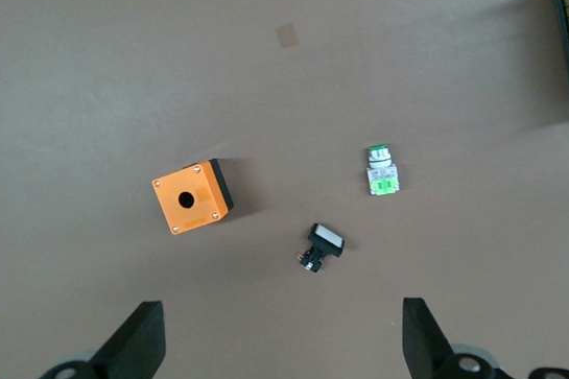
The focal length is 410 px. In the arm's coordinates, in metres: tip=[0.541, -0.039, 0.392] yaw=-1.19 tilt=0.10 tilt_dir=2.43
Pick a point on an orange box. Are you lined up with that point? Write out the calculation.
Orange box: at (193, 193)
Spot straight below the gripper: (330, 161)
Error right in the image ≈ -0.170 m
Error up in the image ≈ -0.030 m
Image right, in the arm's axes = (cos(yaw), sin(yaw)) = (cos(-1.19), sin(-1.19)) = (0.372, -0.928)
Image up, in the arm's axes = (-sin(yaw), cos(yaw)) = (0.928, 0.372)
Move = error right × image right + error up × image up = -0.170 × (0.372, -0.928) + (-0.030) × (0.928, 0.372) = (-0.091, 0.147) m
Goal = tip + move = (0.541, -0.039) + (-0.091, 0.147) = (0.450, 0.108) m
Distance to move = √((-0.091)² + 0.147²) = 0.173 m
Lined up (within 0.02 m)? 0.173 ≥ 0.02, so no
